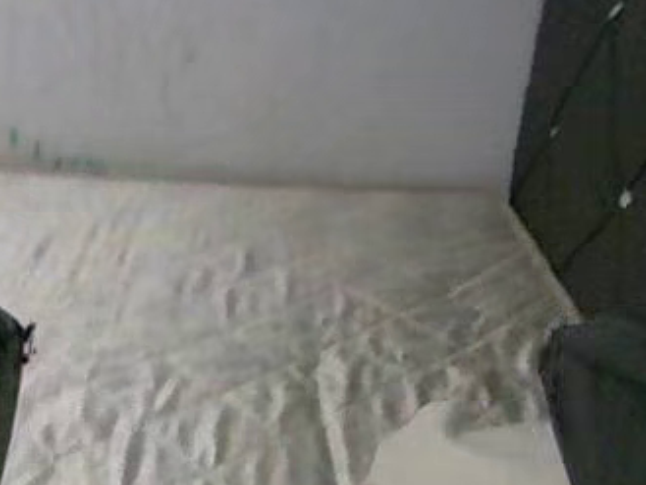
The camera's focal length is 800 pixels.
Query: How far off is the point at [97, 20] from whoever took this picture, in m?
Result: 1.265 meters
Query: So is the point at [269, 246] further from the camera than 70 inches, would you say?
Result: no
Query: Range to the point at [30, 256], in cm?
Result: 105.5 centimeters
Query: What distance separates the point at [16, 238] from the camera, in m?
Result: 1.102 meters
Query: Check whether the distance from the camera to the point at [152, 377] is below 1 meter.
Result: yes
